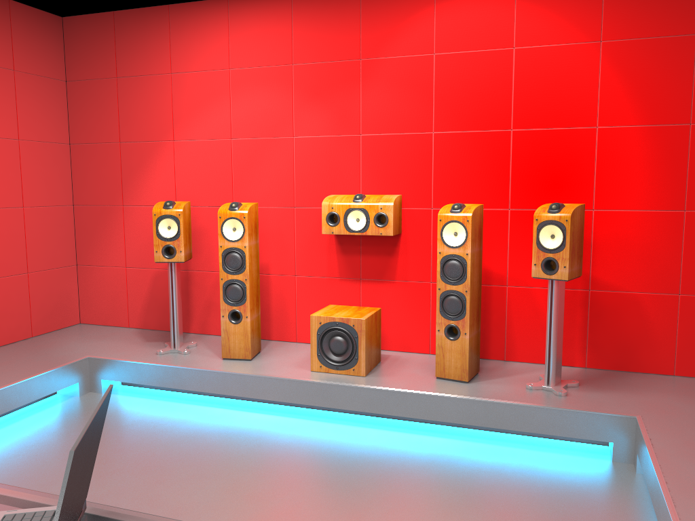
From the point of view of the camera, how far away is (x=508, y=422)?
3.22 m

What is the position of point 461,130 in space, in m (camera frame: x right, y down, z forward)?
(0.74, -0.84, 3.90)

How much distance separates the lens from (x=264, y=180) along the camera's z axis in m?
4.40

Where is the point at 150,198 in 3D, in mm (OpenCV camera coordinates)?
(-1550, -488, 4733)

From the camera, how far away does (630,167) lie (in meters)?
3.60

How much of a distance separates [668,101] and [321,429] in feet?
9.11

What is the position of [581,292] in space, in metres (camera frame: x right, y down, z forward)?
(1.47, 0.20, 3.77)

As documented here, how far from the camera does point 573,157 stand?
12.1ft

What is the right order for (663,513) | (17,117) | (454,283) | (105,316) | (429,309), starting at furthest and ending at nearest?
(105,316) > (17,117) > (429,309) > (454,283) > (663,513)

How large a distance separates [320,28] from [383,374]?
2370mm

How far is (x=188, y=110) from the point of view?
453 cm

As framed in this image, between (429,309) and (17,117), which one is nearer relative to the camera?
(429,309)

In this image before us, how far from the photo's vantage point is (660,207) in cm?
357

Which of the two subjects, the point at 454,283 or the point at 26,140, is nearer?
the point at 454,283

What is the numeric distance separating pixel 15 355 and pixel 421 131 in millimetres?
3162

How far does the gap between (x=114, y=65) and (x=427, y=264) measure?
2898 mm

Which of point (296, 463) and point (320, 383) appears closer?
point (296, 463)

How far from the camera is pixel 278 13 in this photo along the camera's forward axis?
4211 mm

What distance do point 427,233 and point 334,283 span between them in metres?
0.77

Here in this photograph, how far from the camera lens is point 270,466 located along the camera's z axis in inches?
119

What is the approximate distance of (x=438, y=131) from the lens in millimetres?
3945

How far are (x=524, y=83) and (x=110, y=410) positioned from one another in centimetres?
331

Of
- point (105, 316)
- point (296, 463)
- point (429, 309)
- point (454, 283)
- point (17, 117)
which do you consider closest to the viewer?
point (296, 463)
